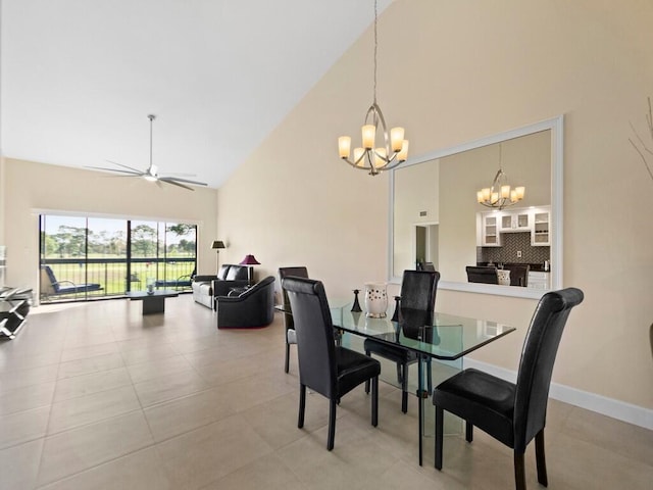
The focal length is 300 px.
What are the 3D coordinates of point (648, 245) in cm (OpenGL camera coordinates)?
(245, 0, -225)

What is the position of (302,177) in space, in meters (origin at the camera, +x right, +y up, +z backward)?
(-0.45, 1.28, -5.59)

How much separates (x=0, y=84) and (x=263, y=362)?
207 inches

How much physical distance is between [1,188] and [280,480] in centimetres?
803

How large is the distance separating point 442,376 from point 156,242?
7890 mm

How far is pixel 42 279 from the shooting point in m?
6.52

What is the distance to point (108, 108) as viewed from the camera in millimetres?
4914

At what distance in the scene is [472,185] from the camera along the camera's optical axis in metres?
3.33

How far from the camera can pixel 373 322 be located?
8.05 feet

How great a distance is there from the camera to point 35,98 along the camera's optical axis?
4.48m

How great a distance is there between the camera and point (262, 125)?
6.18m

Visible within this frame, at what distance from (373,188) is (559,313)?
314 cm

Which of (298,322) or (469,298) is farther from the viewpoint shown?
(469,298)

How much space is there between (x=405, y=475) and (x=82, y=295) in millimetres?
8366

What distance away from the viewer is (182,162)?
7.10 meters

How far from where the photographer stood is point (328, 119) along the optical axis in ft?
16.5

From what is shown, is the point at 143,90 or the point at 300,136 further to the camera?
the point at 300,136

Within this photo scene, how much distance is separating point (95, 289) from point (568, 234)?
9.03 meters

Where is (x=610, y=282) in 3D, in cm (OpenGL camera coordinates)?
(232, -30, -242)

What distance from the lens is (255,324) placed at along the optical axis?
500 centimetres

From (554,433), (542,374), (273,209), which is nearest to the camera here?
(542,374)

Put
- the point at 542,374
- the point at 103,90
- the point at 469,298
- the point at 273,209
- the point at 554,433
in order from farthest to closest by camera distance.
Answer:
the point at 273,209 > the point at 103,90 > the point at 469,298 > the point at 554,433 > the point at 542,374

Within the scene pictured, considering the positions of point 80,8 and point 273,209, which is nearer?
point 80,8
